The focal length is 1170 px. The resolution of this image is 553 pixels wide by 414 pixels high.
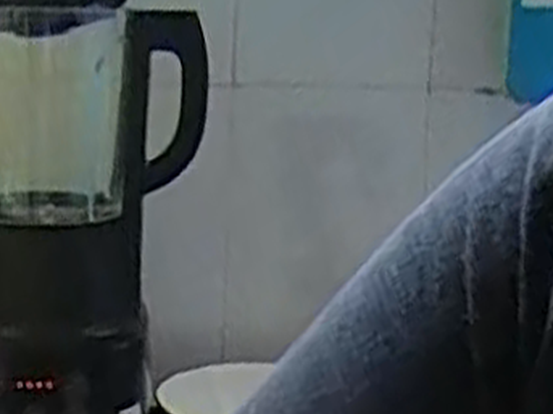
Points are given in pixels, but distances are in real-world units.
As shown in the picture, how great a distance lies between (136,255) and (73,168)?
99 millimetres

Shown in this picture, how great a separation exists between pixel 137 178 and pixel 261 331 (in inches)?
11.06

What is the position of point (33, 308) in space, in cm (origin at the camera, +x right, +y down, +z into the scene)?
(-18.9, 7.9, 90.3)

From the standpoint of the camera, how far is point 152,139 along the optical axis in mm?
964

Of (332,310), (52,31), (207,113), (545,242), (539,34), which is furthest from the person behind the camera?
(539,34)

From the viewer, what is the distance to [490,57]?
1.18 m

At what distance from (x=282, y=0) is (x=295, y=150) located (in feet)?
0.49

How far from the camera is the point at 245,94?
1086 mm

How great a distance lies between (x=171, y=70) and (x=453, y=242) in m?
0.74

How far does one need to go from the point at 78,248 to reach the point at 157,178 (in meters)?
0.09

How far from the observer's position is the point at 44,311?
2.986ft

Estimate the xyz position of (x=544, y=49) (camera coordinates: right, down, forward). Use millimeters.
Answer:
(250, -149, 1133)

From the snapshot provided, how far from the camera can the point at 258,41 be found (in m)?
1.09

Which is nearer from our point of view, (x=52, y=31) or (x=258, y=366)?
(x=52, y=31)

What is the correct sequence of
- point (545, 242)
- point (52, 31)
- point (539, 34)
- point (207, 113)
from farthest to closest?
1. point (539, 34)
2. point (207, 113)
3. point (52, 31)
4. point (545, 242)

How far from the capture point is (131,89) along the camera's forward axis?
3.059ft

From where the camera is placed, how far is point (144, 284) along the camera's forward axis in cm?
98.5

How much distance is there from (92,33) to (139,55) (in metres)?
0.05

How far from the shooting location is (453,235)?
240 millimetres

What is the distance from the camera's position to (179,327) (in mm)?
1055

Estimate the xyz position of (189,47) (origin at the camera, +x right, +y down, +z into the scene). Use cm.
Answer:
(-7.2, -13.3, 97.6)

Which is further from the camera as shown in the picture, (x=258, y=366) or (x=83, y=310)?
(x=258, y=366)
